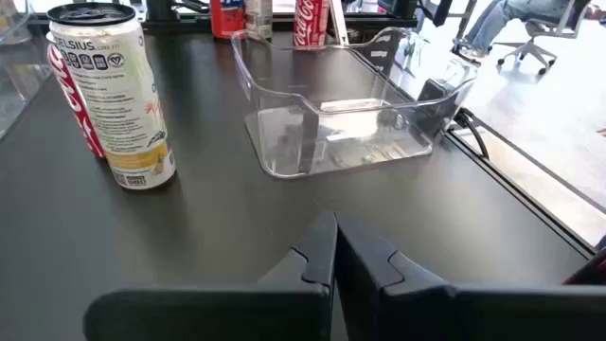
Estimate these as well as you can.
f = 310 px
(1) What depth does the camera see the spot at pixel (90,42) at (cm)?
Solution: That's 20.5 centimeters.
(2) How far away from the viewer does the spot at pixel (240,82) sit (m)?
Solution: Around 0.481 meters.
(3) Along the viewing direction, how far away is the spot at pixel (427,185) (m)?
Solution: It's about 0.349 meters away.
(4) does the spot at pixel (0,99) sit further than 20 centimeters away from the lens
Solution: yes
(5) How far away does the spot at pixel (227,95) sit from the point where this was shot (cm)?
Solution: Somewhere near 45.2 centimeters.
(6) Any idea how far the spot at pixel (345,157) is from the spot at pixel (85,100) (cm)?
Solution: approx 24.7 centimeters
